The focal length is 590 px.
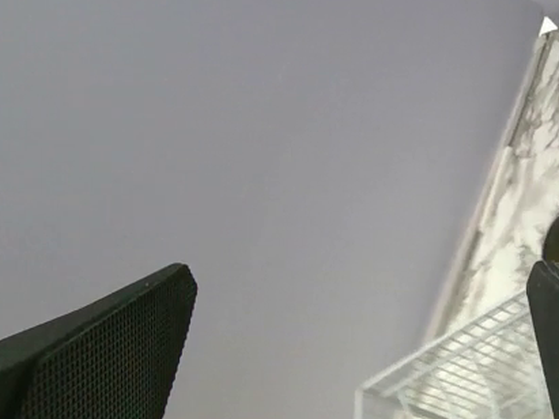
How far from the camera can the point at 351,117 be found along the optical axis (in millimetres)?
671

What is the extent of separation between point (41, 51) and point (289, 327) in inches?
13.76

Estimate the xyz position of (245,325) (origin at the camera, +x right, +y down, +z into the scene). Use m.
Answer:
(-0.032, 0.118, 0.617)

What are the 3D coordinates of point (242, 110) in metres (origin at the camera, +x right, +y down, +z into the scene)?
(-0.036, -0.102, 0.624)

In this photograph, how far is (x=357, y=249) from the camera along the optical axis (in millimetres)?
667

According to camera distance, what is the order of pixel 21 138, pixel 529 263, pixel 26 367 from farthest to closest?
pixel 529 263
pixel 21 138
pixel 26 367

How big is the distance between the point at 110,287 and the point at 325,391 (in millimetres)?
249

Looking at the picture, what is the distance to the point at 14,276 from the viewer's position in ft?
1.795

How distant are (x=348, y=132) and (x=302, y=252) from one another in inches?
5.74

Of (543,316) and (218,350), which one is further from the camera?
(218,350)

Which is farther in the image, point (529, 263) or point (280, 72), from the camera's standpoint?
point (280, 72)

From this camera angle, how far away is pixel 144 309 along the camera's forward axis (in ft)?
0.417

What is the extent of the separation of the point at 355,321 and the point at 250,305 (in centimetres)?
12.5

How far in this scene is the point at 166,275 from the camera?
0.141 m

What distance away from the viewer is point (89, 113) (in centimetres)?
57.1

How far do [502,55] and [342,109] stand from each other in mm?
265

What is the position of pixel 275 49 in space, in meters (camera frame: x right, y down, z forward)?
(-0.003, -0.171, 0.639)

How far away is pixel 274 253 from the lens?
2.072 feet

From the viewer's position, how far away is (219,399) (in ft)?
1.988

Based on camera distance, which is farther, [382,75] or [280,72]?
[382,75]

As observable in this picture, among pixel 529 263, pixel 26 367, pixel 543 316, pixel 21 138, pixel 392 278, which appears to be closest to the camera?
pixel 26 367

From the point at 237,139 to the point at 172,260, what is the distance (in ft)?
0.449

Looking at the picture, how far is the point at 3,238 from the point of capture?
545 mm
